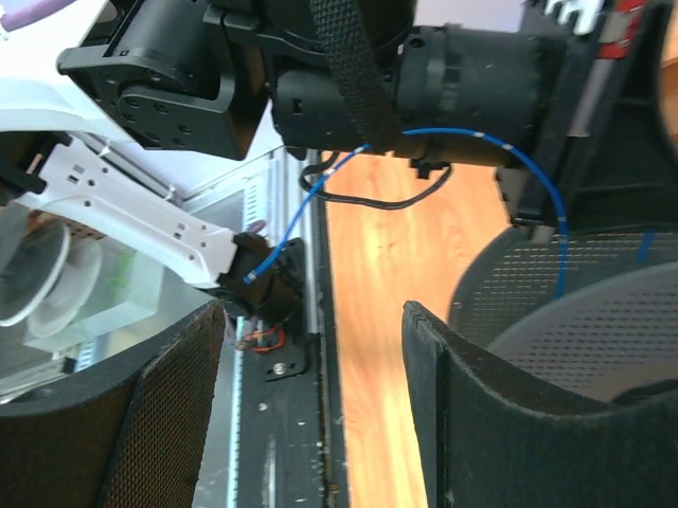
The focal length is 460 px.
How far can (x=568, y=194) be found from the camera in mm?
195

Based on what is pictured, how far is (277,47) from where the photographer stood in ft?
0.555

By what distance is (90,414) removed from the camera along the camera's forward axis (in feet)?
0.207

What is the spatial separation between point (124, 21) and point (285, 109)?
0.272 ft

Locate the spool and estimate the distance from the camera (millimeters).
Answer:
(37, 273), 766 millimeters

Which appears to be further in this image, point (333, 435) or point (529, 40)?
point (333, 435)

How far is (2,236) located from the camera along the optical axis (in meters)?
0.762

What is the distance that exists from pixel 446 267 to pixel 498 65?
0.370m

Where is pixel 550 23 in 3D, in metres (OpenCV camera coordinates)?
(0.084, -0.091, 0.179)

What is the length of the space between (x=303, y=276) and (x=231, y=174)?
31.4 centimetres

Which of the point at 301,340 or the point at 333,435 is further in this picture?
the point at 301,340

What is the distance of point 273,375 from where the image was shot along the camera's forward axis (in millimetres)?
574

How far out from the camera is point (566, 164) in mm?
186

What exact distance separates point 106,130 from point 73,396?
0.201 meters

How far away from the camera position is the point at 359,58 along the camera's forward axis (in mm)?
154

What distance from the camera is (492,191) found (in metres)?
0.544

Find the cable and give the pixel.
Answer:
(543, 180)

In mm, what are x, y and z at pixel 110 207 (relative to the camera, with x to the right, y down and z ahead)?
(-206, -42, 407)

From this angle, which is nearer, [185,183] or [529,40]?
[529,40]
